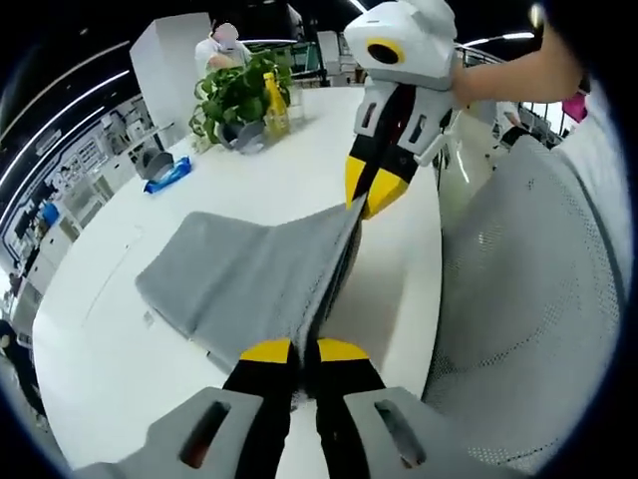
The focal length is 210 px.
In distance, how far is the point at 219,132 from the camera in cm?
55.8

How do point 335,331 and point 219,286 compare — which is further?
point 219,286

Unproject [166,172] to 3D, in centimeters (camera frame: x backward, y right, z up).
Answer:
(-50.3, -43.4, 21.4)

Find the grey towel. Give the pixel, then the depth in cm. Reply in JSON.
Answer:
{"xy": [254, 279], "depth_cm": 23.9}

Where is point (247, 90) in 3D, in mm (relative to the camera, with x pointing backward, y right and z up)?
(-466, -180, 434)

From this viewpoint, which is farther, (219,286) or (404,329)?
(219,286)

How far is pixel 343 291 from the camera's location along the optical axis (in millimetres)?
233

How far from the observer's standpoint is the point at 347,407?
0.166ft

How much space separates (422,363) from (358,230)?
149 mm

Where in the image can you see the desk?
(110, 369)

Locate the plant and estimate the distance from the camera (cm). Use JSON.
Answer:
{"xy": [236, 92], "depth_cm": 47.3}

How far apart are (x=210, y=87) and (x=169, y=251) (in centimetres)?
56.1

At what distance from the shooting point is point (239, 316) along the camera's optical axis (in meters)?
0.208

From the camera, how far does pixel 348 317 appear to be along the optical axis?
0.695 feet

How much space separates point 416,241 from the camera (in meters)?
0.264

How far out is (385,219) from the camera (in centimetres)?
30.0

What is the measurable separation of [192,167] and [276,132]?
11.43 inches

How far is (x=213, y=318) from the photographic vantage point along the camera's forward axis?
210mm

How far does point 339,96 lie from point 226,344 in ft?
4.181

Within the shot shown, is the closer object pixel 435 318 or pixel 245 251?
pixel 435 318
